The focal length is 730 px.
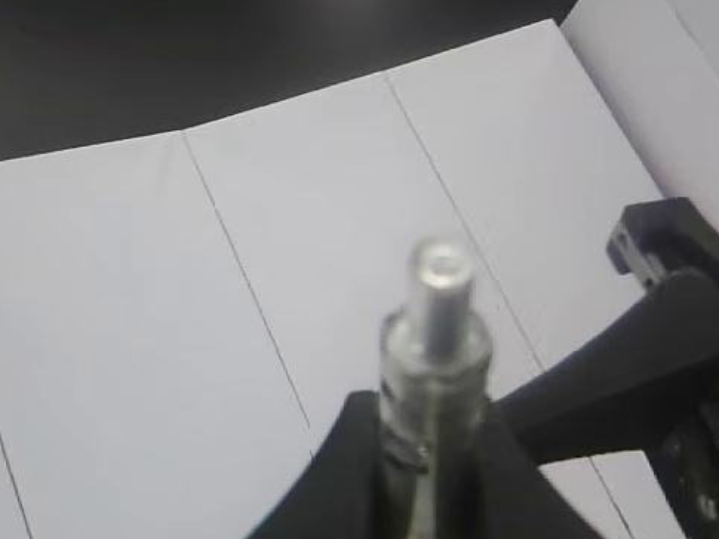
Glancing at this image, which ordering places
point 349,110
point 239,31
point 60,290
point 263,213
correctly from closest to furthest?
1. point 60,290
2. point 263,213
3. point 349,110
4. point 239,31

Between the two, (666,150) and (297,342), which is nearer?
(297,342)

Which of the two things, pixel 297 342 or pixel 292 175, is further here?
pixel 292 175

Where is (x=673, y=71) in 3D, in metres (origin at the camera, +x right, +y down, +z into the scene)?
(0.515, -0.325, 1.166)

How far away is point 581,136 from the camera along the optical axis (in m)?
1.21

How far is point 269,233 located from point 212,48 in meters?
0.47

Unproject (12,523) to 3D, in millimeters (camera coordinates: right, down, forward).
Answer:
(-358, 263, 792)

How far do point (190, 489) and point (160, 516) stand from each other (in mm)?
40

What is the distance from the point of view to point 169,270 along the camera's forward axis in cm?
95.8

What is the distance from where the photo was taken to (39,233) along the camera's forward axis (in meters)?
0.94

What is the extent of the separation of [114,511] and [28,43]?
0.80 metres

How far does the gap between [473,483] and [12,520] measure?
82.9cm

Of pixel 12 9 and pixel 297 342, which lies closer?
pixel 297 342

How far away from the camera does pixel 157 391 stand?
886 mm

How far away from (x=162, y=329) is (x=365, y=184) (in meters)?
0.36

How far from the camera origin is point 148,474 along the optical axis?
2.765 feet

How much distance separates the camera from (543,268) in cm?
107.7

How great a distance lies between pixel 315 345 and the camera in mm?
948

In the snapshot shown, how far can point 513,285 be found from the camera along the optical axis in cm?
105.2

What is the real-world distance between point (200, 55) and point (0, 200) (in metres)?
0.48

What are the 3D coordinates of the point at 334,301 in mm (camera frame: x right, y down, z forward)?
(-34, 43, 981)

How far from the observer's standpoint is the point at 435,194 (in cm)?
109.2

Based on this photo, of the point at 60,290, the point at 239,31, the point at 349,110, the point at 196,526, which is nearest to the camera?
the point at 196,526
